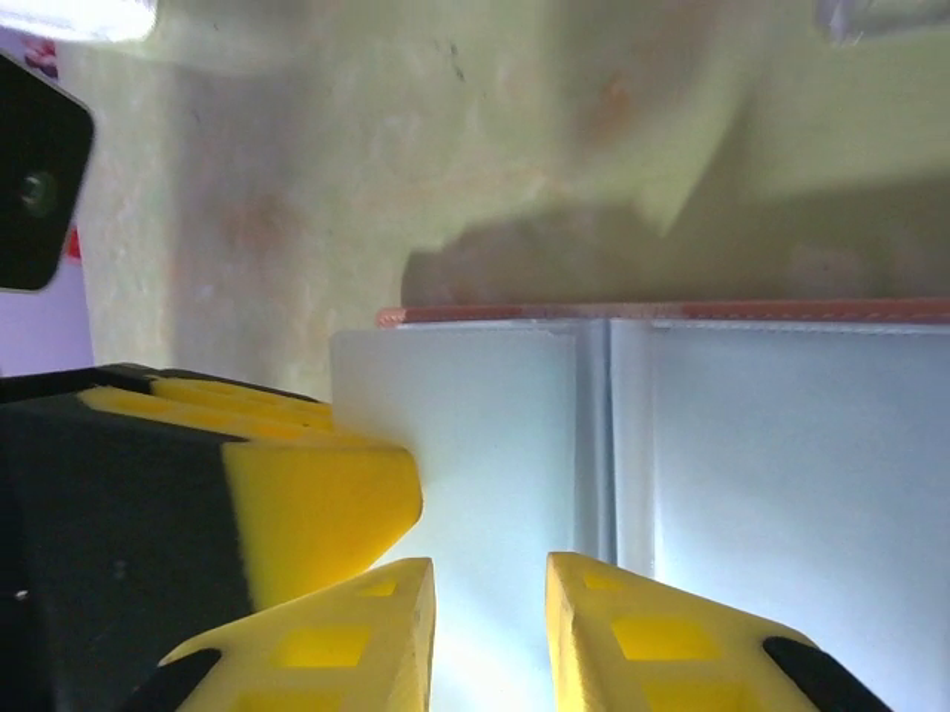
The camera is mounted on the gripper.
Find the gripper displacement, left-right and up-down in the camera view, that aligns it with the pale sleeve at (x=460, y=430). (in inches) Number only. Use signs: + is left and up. (+0.2, +0.1)
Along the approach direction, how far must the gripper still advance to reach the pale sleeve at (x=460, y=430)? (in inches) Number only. 1.6
